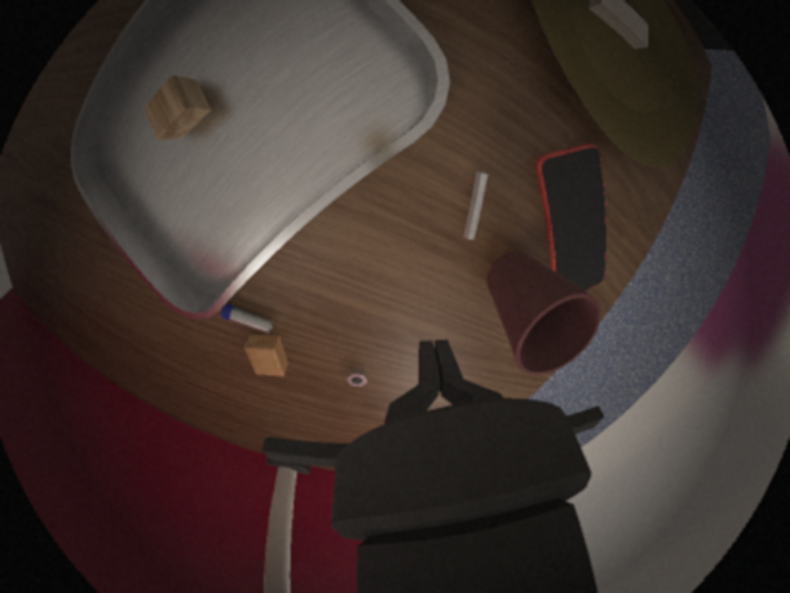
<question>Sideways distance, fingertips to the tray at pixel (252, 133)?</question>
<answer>112 mm to the left</answer>
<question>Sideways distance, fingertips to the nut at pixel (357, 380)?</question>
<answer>54 mm to the left</answer>
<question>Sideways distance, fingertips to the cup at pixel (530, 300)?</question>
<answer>67 mm to the right</answer>
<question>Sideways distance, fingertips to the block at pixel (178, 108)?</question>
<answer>150 mm to the left</answer>
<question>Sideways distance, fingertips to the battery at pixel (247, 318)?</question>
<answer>146 mm to the left</answer>
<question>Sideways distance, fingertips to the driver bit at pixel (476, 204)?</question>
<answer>45 mm to the right</answer>
